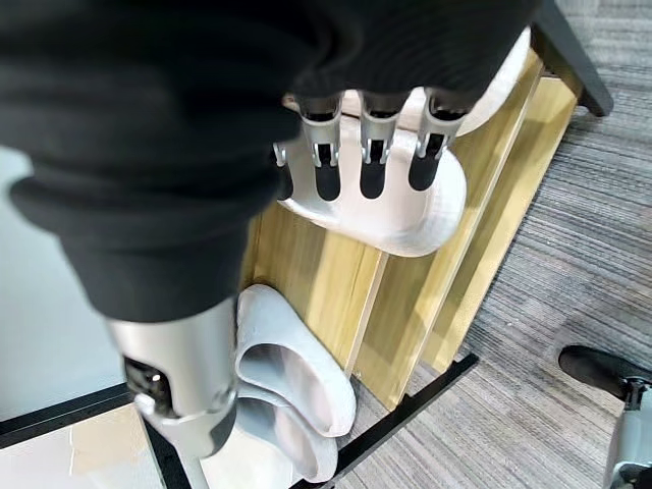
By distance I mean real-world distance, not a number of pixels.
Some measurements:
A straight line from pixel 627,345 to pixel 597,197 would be 232 mm long.
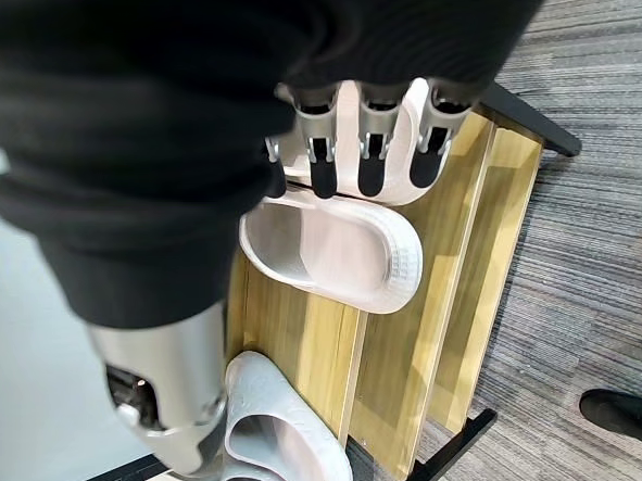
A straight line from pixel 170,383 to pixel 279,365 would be 377 mm long.
